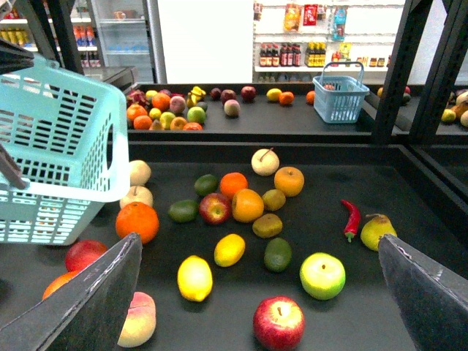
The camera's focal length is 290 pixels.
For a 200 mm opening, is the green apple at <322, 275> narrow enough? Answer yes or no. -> yes
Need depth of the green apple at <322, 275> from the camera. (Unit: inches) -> ~21.2 in
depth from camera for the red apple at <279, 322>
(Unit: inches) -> ~17.7 in
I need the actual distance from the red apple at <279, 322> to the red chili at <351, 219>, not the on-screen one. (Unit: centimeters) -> ~37.8 cm
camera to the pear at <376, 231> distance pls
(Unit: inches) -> ~25.6 in
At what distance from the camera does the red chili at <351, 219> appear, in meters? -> ~0.729 m
